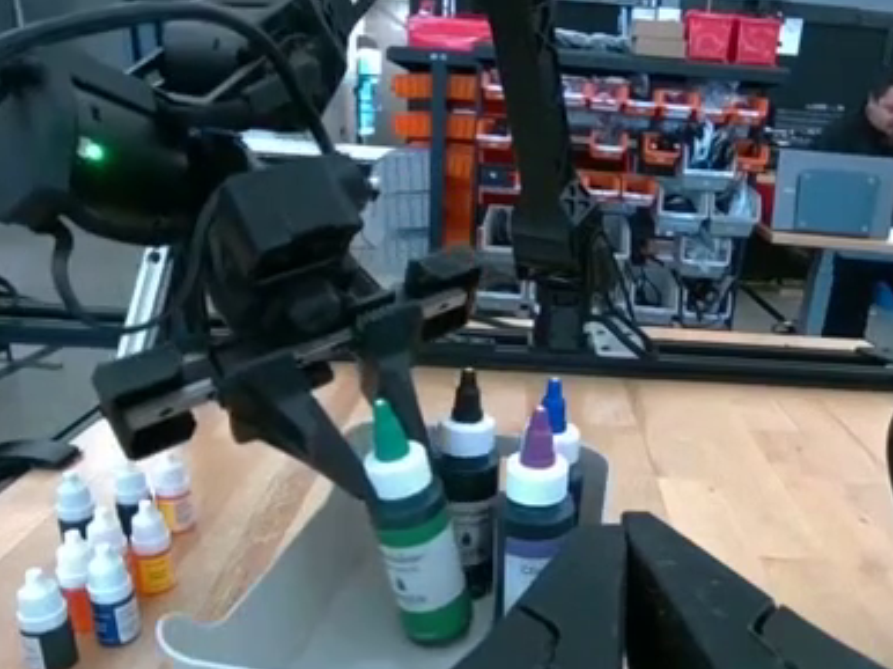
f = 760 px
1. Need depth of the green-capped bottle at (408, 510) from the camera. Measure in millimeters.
Approximately 314 millimeters.
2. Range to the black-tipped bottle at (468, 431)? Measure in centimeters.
Approximately 34.9 centimeters.
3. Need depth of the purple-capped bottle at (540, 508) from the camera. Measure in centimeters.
Approximately 31.7 centimeters.
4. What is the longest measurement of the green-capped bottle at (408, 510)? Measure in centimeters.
Approximately 11.3 centimeters.
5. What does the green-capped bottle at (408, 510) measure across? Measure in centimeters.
Approximately 3.0 centimeters.
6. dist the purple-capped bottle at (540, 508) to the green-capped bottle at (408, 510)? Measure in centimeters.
Approximately 5.5 centimeters.
